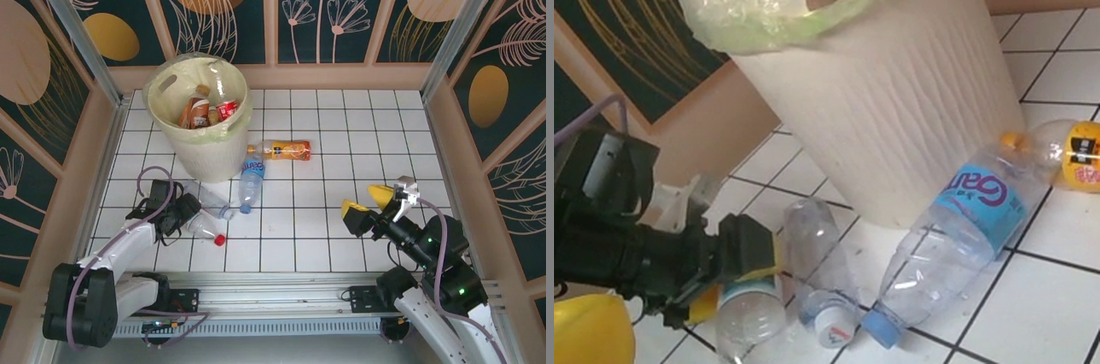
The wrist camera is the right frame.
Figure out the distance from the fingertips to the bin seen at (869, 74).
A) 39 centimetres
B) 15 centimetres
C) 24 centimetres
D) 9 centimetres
A) 39 centimetres
